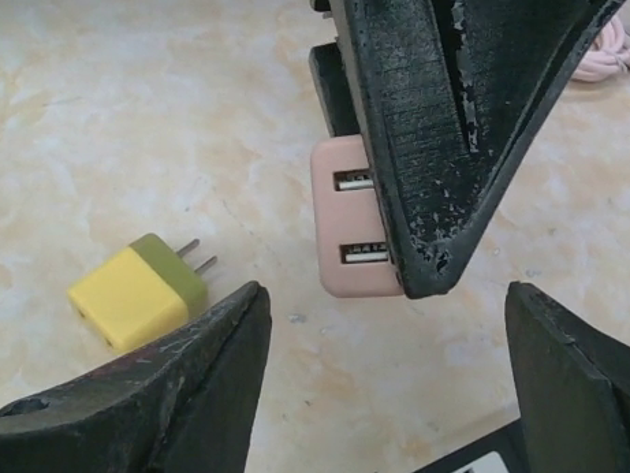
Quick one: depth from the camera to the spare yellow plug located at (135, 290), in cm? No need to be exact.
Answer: 27 cm
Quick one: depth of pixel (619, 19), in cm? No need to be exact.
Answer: 51 cm
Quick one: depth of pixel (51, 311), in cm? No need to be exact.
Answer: 29 cm
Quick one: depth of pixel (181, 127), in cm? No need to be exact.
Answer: 35 cm
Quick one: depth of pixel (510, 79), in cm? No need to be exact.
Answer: 13 cm
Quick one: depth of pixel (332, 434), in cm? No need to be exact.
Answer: 28 cm
